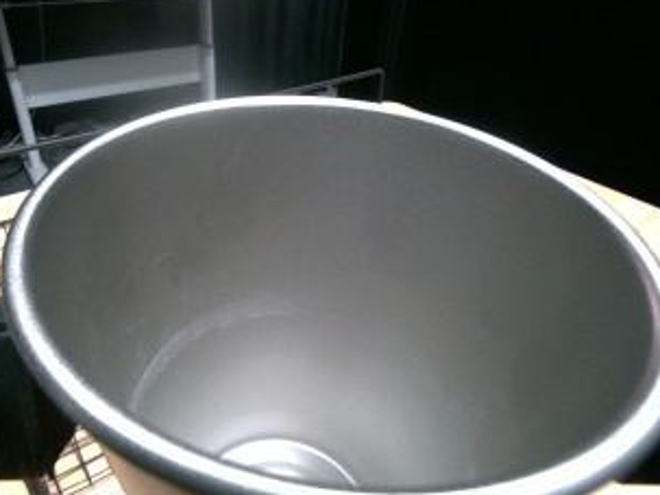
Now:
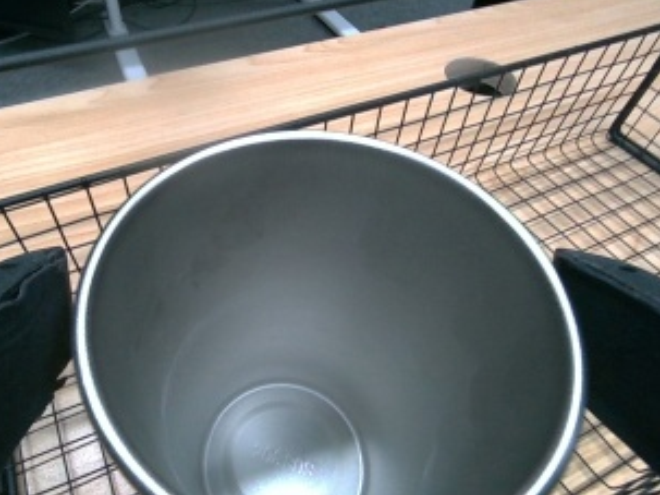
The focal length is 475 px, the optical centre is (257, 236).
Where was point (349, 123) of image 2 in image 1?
hidden
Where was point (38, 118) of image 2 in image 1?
out of view
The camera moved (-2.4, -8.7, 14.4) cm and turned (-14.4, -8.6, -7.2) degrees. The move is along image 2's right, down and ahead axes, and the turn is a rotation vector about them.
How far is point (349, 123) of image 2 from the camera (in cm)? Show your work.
In image 1: hidden, so can't triangulate
Depth by eye ≈ 29.6 cm
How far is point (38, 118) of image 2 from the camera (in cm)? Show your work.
In image 1: out of view, so can't triangulate
Depth by eye ≈ 29.2 cm
